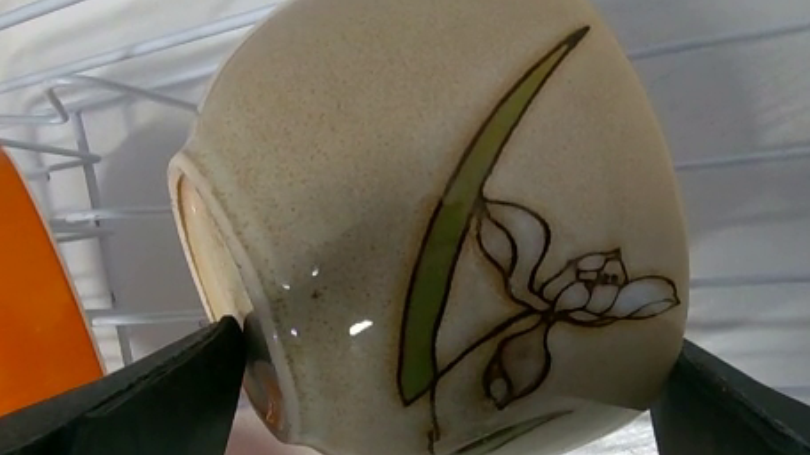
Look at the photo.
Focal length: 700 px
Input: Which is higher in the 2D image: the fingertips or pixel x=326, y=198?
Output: pixel x=326, y=198
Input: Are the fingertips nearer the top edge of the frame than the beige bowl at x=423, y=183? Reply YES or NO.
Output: NO
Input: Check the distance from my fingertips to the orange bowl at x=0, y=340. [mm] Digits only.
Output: 136
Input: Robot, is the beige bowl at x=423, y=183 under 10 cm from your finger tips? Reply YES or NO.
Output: YES
